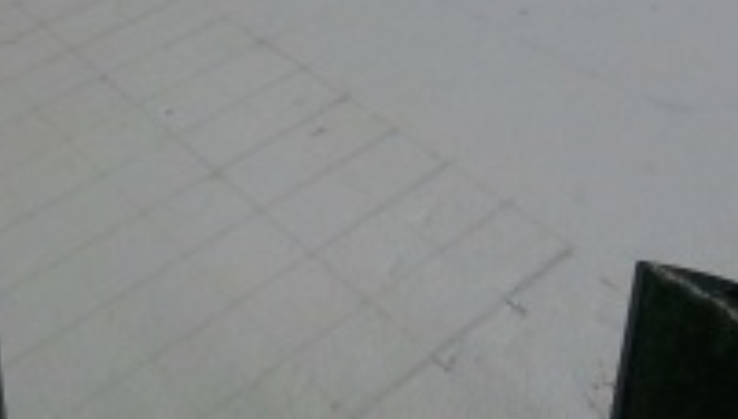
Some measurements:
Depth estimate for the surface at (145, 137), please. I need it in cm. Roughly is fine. approximately 22cm
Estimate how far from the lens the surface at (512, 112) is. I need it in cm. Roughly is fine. approximately 24cm
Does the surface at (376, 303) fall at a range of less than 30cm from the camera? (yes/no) yes
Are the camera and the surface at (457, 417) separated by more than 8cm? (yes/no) yes
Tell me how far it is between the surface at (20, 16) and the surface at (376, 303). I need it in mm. approximately 169mm
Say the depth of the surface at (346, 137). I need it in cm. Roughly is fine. approximately 23cm
